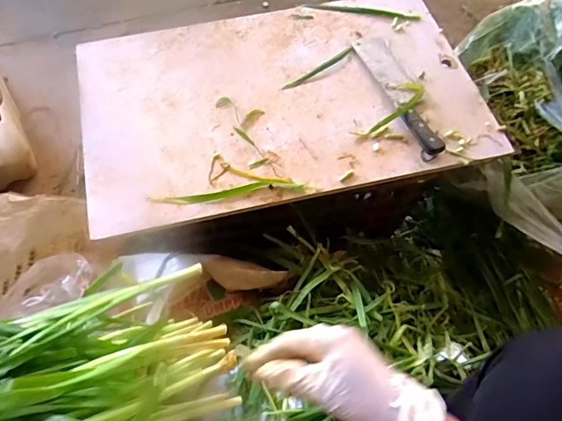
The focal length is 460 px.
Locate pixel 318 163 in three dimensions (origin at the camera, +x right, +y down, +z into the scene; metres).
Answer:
(0.059, -0.075, 0.729)

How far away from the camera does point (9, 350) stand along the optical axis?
0.324m

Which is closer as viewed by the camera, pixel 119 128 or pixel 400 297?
pixel 119 128

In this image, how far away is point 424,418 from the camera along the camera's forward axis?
33.7cm

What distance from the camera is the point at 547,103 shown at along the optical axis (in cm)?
90.2

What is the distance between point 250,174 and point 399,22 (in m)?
0.457

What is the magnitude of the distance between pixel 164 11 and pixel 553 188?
1.108 m

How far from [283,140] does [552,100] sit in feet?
1.786

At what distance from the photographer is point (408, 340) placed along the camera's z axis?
701 millimetres

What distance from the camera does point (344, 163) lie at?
2.395 feet

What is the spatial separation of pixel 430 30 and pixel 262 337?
2.149 ft

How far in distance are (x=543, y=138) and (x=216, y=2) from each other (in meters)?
0.941

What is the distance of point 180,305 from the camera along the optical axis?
2.527 ft

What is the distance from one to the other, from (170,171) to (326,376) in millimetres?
447

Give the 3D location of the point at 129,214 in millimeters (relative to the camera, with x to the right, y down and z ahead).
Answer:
(-227, 5, 669)

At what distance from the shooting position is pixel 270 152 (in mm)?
728

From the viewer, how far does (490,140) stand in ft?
2.528

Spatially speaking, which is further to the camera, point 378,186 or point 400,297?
point 400,297

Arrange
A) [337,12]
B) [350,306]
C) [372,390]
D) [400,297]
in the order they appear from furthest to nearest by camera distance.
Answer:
[337,12] → [400,297] → [350,306] → [372,390]

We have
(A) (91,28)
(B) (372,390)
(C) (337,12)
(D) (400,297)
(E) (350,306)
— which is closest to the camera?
(B) (372,390)

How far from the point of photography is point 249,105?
2.529 ft

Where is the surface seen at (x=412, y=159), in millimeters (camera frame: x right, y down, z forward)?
(209, -82, 742)

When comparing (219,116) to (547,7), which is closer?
(219,116)
